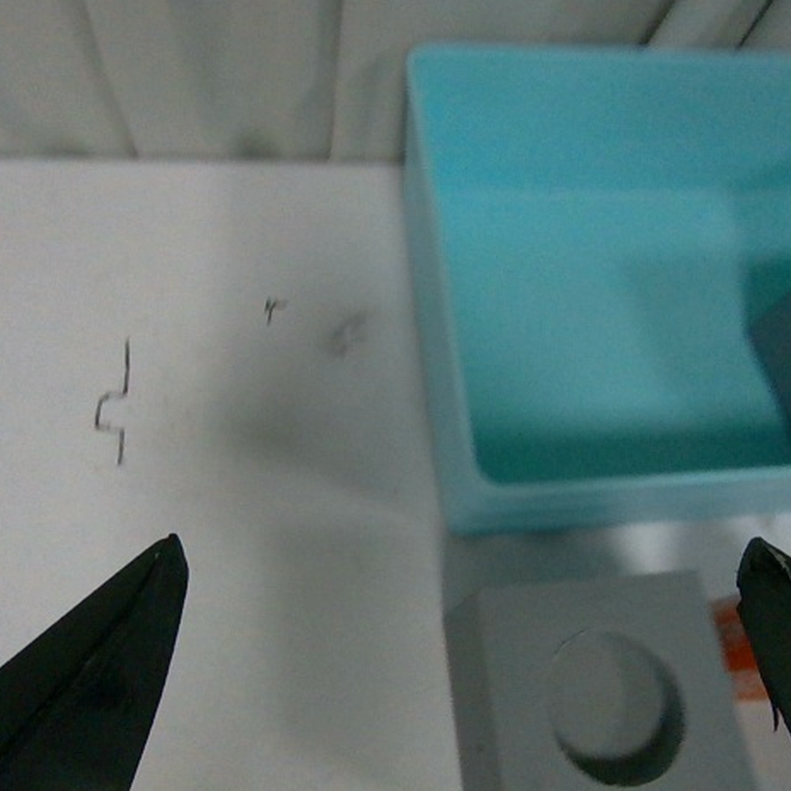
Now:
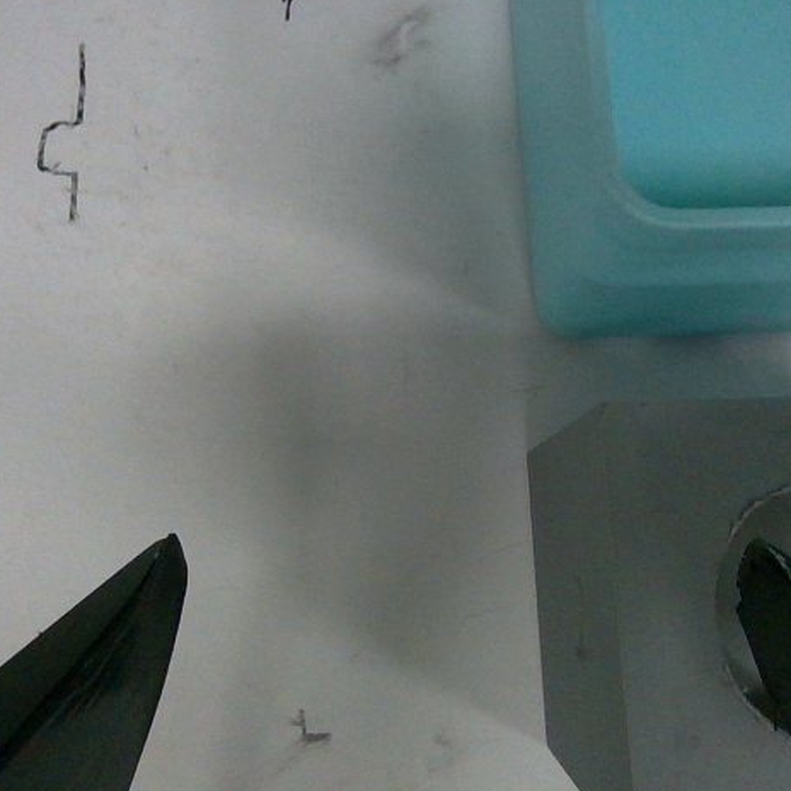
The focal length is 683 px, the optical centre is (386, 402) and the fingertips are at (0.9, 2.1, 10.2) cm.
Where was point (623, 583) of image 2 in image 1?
[496, 695]
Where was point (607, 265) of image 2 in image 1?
[481, 504]
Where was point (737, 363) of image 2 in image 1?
[576, 548]
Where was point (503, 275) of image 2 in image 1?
[421, 494]
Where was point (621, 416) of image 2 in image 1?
[490, 598]
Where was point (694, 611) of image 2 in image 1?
[537, 709]
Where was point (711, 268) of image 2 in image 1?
[541, 507]
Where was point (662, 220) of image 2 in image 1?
[505, 492]
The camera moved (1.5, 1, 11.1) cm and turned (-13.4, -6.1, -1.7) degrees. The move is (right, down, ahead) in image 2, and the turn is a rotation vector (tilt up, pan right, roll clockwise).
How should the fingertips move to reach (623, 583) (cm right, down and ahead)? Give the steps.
Same point in image 1: (496, 695)
Lens distortion: small
With the camera's turn undone = (496, 695) rotated by (13.4, 6.1, 1.7) degrees = (556, 528)
Parallax in x = 556 - 623 = -67 px
Pixels from centre = 556 - 386 = 170 px
Depth = (focal length · move right - pixels from centre · move ahead) / parallax = (683 · 1.5 - 170 · 11.1) / (-67) = (1024.5 - 1887) / (-67) = -862.5 / (-67) = 12.9 cm
Right of the camera = (x - centre x) · depth / focal length = (623 - 386) · 12.9 / 683 = 4.5 cm
Down from the camera = (y - centre y) · depth / focal length = (583 - 402) · 12.9 / 683 = 3.4 cm
From the fingertips = (right, down, depth) - fingertips = (4.5, 3.4, 12.9) - (0.9, 2.1, 10.2) = (3.6, 1.3, 2.7) cm
Between the fingers? no
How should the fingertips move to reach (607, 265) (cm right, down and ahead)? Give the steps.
Same point in image 1: (481, 504)
Lens distortion: small
With the camera's turn undone = (481, 504) rotated by (13.4, 6.1, 1.7) degrees = (555, 348)
Parallax in y = 348 - 265 = 83 px
Pixels from centre = 348 - 402 = -54 px
Depth = (focal length · move down - pixels from centre · move ahead) / parallax = (683 · 1 - (-54) · 11.1) / 83 = (683 - (-599.4)) / 83 = 1282.4 / 83 = 15.5 cm
Right of the camera = (x - centre x) · depth / focal length = (607 - 386) · 15.5 / 683 = 5.0 cm
Down from the camera = (y - centre y) · depth / focal length = (265 - 402) · 15.5 / 683 = -3.1 cm
From the fingertips = (right, down, depth) - fingertips = (5.0, -3.1, 15.5) - (0.9, 2.1, 10.2) = (4.1, -5.2, 5.3) cm
Between the fingers? no
